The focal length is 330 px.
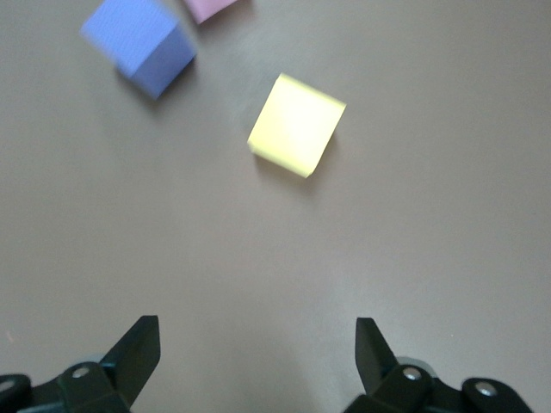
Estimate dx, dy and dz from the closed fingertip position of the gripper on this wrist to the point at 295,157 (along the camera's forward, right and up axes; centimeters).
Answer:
(11.9, 2.5, 10.7)

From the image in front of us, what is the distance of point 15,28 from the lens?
340mm

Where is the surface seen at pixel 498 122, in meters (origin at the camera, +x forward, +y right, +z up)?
(0.340, 0.226, 0.090)

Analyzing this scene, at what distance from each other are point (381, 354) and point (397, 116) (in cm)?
28.1

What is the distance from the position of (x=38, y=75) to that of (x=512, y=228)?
20.33 inches

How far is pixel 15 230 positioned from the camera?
0.347m

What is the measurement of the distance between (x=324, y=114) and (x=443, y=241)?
18.6 centimetres

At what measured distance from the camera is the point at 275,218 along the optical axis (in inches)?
13.57

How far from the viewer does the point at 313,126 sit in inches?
11.11

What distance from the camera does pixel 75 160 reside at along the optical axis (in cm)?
34.4

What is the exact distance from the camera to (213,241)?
1.135 ft

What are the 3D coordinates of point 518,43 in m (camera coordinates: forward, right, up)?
(0.338, 0.245, 0.170)

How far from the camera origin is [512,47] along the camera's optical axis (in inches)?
13.31

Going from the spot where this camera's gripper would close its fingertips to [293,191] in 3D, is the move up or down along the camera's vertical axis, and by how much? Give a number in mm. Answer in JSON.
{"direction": "up", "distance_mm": 82}

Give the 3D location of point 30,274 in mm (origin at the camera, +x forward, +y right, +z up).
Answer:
(348, -261, -67)

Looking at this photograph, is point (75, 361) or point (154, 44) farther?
point (75, 361)

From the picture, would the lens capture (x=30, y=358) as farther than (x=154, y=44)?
Yes

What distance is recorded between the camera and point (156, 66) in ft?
0.988

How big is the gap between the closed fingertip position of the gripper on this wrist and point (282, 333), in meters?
0.197

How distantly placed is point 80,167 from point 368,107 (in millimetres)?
304

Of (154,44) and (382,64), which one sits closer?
(154,44)

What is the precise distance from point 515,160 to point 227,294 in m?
0.329

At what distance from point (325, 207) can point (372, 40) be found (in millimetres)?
178

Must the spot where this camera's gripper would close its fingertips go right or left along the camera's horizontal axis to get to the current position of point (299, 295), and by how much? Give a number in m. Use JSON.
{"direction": "right", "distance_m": 0.032}

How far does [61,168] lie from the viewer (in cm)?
34.4
